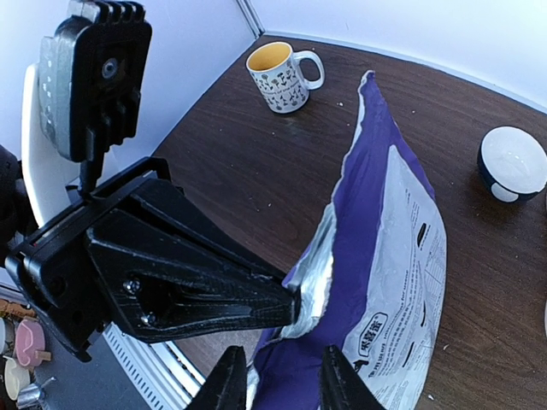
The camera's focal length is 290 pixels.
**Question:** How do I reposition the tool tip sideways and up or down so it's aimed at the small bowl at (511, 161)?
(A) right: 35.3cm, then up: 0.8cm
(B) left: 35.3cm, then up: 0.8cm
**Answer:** (A) right: 35.3cm, then up: 0.8cm

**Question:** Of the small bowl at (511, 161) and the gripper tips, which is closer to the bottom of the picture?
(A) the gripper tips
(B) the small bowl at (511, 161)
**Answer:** (A) the gripper tips

